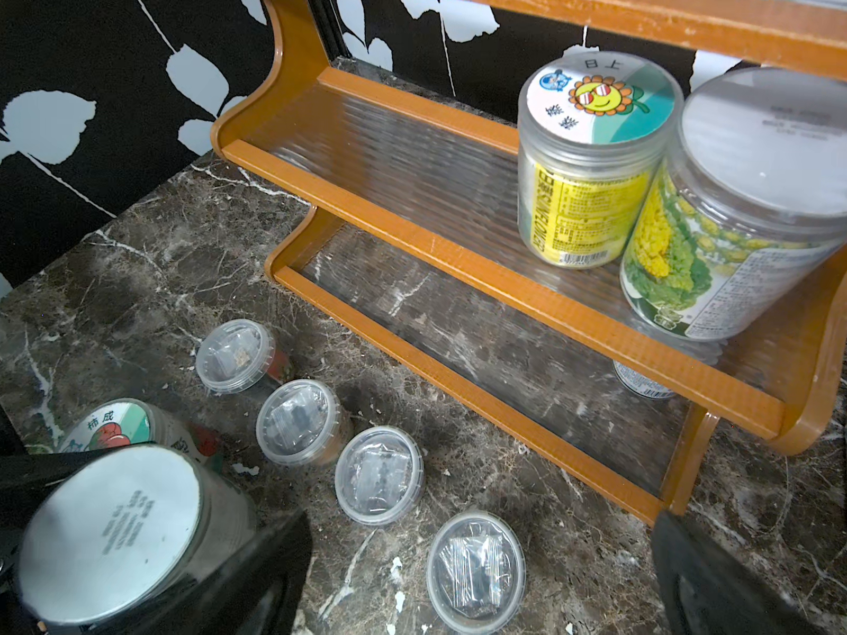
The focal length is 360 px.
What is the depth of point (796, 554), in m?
0.287
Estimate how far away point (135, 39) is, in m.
0.518
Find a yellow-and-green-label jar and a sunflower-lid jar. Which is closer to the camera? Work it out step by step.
Yellow-and-green-label jar: at (744, 231), depth: about 14.2 cm
Sunflower-lid jar: at (593, 165), depth: about 17.3 cm
Depths: 14.2 < 17.3
Closer: yellow-and-green-label jar
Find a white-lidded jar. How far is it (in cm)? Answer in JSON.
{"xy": [111, 527], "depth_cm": 19.8}
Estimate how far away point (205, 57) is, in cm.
58.8
